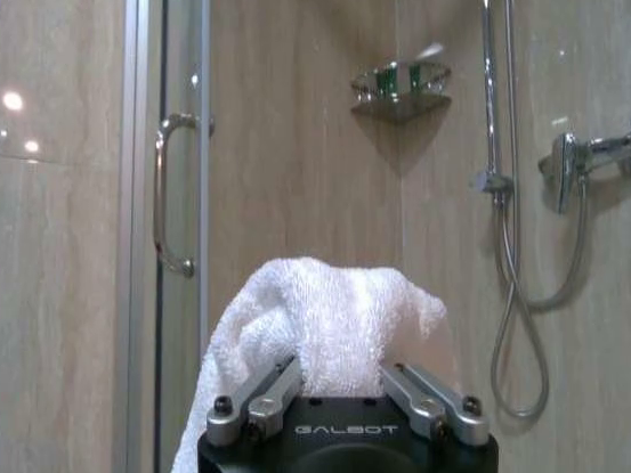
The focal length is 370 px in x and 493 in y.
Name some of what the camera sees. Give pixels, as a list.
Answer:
- towel (329,319)

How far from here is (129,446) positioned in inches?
28.87

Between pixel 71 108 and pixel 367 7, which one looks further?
pixel 367 7

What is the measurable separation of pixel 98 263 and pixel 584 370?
1.028 meters

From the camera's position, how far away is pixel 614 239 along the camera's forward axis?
0.765 meters

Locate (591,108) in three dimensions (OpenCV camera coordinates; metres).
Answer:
(0.599, -0.208, 0.801)

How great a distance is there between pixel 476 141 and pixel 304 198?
1.625 feet

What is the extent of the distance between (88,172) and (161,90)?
191 millimetres

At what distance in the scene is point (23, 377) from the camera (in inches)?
26.17

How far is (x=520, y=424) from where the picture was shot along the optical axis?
2.930ft

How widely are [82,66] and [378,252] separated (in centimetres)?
78.6

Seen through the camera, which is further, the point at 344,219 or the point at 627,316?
the point at 344,219

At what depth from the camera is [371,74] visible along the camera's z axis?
108.3 cm

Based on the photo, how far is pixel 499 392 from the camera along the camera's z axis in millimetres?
941

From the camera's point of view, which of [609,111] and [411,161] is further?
[411,161]

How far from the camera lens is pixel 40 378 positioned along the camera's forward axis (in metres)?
0.676

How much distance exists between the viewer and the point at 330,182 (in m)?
1.009

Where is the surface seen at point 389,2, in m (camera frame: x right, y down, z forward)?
(0.229, -0.548, 1.151)
